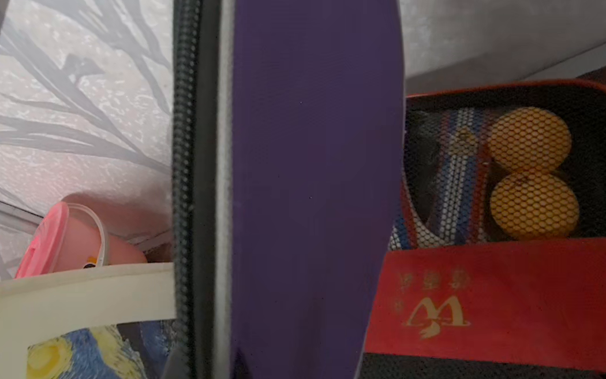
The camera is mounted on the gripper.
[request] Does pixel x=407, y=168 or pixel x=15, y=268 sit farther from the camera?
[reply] pixel x=15, y=268
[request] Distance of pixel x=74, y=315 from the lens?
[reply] ~12.5 inches
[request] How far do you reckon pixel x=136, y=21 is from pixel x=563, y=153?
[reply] ~12.3 inches
